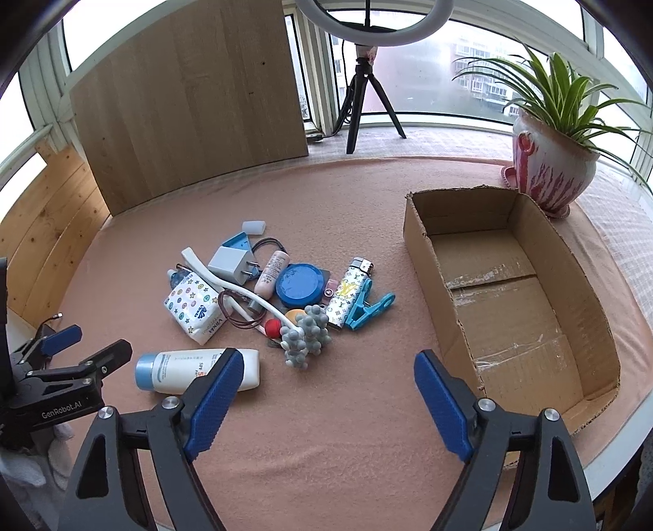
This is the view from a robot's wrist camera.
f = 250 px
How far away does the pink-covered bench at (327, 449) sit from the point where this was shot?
170 millimetres from the camera.
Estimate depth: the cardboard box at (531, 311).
I'd say 204 millimetres.
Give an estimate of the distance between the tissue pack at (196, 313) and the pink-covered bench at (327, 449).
179 millimetres or so.
